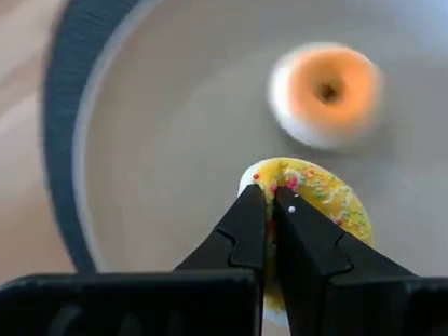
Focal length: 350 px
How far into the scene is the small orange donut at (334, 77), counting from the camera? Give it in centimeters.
15.1 centimeters

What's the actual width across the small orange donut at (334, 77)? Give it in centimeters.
3.9 centimeters

